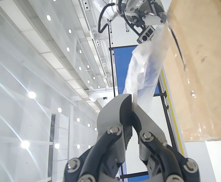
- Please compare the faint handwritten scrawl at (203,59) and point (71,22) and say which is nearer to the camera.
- the faint handwritten scrawl at (203,59)
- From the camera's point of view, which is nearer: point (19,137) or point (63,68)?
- point (19,137)
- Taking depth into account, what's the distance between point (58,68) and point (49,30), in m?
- 1.67 m
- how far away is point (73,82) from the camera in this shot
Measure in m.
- 7.14 m
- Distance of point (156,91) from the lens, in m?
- 2.52 m
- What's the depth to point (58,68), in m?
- 6.51 m
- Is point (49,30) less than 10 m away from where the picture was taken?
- yep
